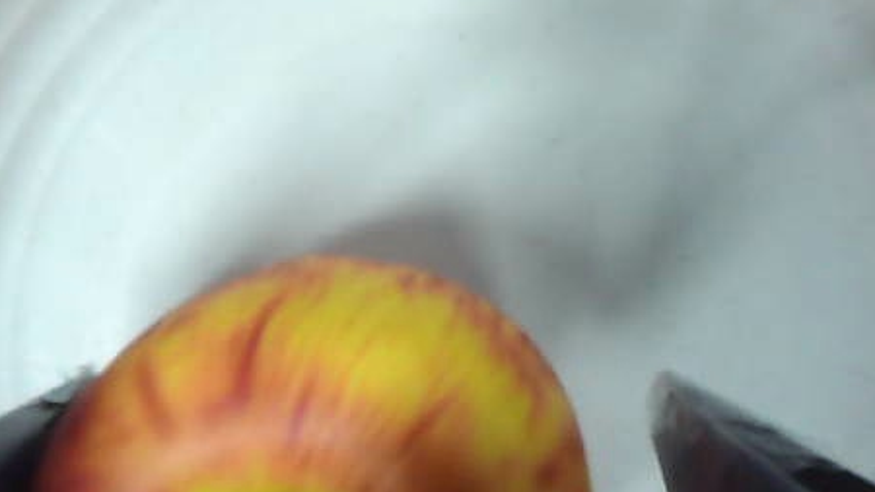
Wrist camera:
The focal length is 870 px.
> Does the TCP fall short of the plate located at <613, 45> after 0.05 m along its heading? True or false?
false
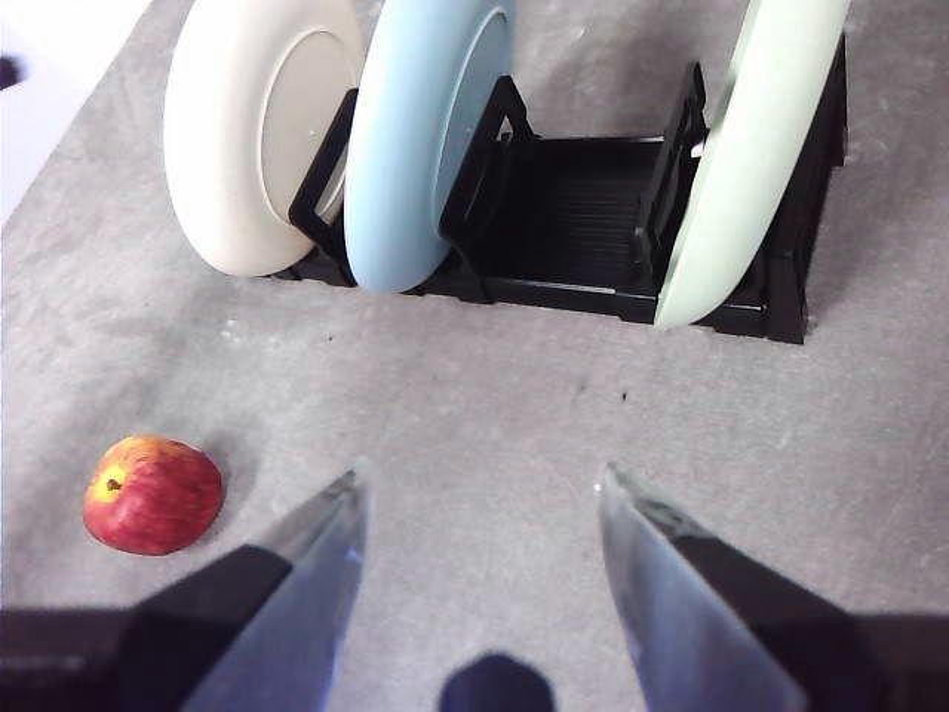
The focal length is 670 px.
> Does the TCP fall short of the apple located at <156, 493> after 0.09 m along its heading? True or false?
true
